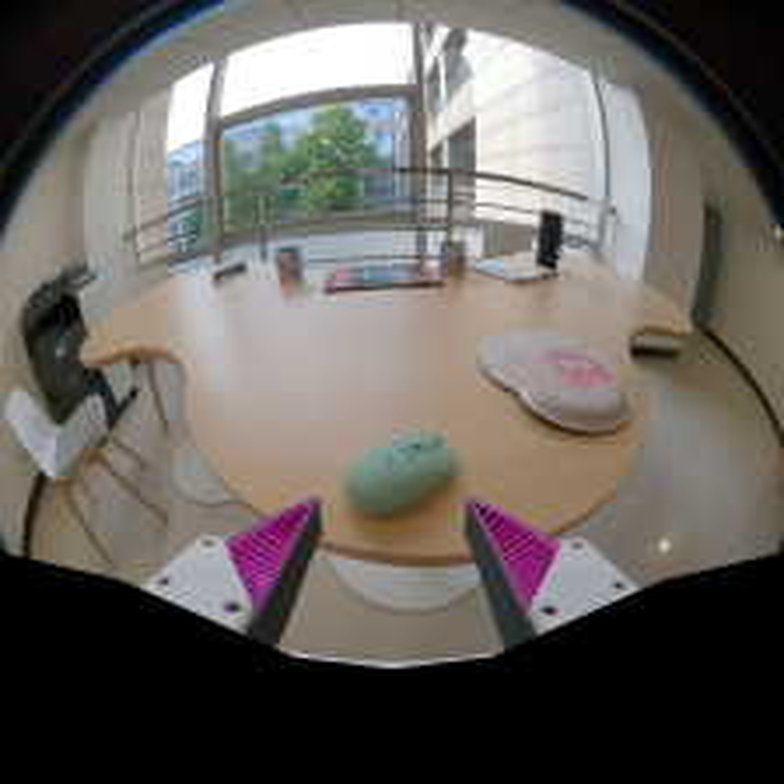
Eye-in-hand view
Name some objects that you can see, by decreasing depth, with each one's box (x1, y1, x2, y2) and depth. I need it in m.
1. white chair: [483, 224, 532, 259], 1.498 m
2. book: [469, 256, 556, 284], 0.813 m
3. book: [326, 266, 444, 294], 0.725 m
4. pink mouse pad: [480, 329, 630, 434], 0.371 m
5. green computer mouse: [343, 430, 458, 514], 0.238 m

